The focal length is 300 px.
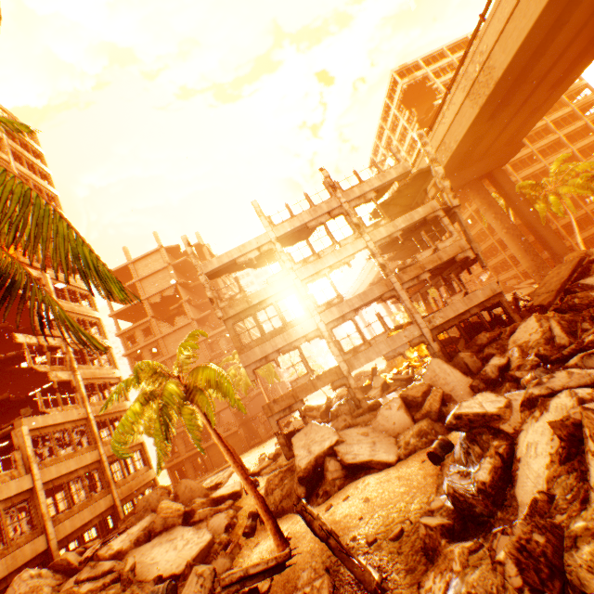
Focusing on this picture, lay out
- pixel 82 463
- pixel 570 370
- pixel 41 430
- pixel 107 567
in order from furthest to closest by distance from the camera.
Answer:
pixel 82 463
pixel 41 430
pixel 107 567
pixel 570 370

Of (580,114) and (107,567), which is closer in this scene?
(107,567)

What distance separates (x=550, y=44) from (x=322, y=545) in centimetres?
3119

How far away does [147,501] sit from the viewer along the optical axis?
16.2 m

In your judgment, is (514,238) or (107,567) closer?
(107,567)

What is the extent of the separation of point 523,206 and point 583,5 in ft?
56.6

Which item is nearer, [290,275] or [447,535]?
[447,535]

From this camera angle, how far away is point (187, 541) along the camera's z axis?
13.1 m

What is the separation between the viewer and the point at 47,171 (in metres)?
32.1

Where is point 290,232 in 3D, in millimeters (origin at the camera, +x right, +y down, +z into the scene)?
(-441, -4089, 18828)

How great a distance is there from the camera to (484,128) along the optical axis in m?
26.7

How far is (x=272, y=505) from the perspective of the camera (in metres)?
13.4

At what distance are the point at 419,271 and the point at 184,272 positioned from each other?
128ft

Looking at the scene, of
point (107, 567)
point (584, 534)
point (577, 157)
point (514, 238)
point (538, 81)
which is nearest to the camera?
point (584, 534)

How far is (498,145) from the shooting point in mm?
31156

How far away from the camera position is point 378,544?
7594 mm

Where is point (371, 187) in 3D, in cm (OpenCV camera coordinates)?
(478, -704, 1900)

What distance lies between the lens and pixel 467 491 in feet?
21.9

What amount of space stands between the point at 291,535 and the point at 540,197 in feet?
125

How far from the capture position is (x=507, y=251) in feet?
153

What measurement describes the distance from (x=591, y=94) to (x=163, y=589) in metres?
76.5

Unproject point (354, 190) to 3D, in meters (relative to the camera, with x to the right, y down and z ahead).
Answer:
(3.65, -6.80, 19.02)

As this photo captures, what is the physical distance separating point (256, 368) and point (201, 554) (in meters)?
8.22
